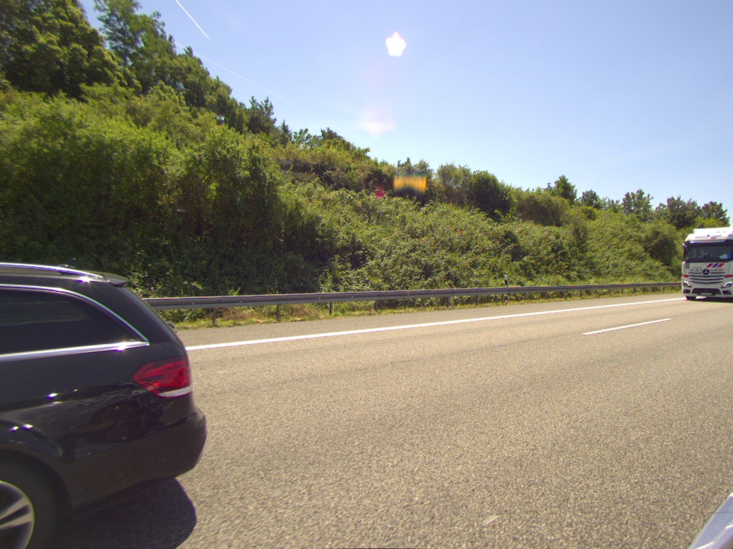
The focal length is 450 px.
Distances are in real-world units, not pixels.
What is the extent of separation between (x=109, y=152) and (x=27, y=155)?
6.92 ft

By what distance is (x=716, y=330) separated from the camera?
11.1 m

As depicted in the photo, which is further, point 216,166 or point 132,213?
point 216,166

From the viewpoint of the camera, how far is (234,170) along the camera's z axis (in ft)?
56.0

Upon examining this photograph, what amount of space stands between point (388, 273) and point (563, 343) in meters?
11.6

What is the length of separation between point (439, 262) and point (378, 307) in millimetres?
7412

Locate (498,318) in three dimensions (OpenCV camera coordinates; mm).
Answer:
(4158, 1316, 14170)

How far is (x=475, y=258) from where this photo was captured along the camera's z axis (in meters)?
25.5

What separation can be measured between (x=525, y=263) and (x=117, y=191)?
22.6 meters

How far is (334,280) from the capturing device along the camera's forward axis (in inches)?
760

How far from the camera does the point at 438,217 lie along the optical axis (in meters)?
28.9

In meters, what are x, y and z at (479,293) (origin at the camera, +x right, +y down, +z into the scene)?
(5.13, 0.85, 20.48)

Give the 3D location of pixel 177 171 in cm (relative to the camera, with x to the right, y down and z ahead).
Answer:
(-692, -366, 1689)

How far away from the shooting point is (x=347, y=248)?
21.2 metres

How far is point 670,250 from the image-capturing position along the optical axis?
45.2 m

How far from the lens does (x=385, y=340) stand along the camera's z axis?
9.56 metres

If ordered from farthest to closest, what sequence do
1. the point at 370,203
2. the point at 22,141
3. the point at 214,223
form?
1. the point at 370,203
2. the point at 214,223
3. the point at 22,141

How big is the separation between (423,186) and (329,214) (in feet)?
41.9

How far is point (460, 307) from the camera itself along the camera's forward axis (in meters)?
18.1

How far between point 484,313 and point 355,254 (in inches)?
294

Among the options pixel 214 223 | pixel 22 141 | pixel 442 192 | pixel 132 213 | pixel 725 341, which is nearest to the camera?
pixel 725 341

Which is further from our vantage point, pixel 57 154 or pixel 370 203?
pixel 370 203

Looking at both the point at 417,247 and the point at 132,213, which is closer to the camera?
the point at 132,213
